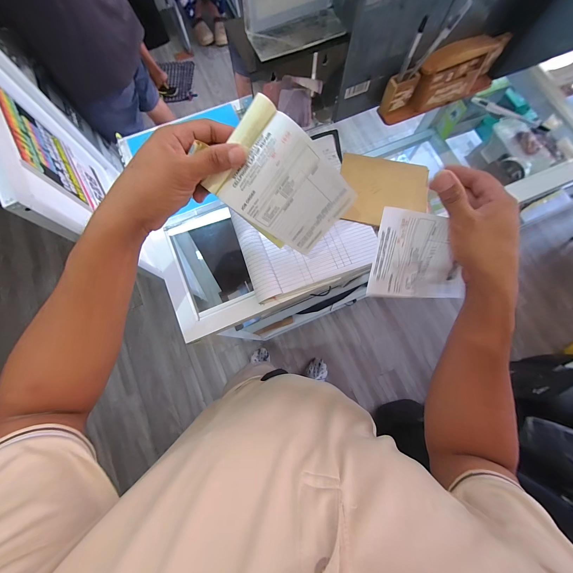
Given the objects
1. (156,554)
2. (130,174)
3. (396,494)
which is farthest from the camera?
(130,174)

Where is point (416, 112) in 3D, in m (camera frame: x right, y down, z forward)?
(0.241, -0.322, 0.455)

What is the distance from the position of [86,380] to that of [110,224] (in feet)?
0.60

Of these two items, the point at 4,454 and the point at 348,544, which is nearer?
the point at 348,544

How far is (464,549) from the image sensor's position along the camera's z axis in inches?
6.45

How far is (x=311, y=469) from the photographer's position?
0.20 m

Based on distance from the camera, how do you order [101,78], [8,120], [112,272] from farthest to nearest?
[101,78], [8,120], [112,272]

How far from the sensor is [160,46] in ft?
5.78

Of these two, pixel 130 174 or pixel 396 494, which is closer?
pixel 396 494

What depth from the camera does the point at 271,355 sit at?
1.35 metres

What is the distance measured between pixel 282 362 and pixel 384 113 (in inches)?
46.78

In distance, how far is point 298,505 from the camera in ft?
0.54

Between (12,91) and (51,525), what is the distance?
96.6 centimetres

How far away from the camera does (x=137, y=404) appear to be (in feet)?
4.15

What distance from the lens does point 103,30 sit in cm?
78.4

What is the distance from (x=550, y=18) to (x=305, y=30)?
0.41m

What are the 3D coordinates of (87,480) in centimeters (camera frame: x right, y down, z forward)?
(-16.9, 16.5, 20.9)

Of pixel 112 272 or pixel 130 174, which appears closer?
pixel 130 174

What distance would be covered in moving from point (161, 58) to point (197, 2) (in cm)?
43.3

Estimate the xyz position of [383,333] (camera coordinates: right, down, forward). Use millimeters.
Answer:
(554, 267, 1399)

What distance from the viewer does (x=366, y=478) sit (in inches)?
7.75

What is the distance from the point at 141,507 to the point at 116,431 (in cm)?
139.7

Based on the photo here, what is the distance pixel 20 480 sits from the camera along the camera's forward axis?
18.4 centimetres
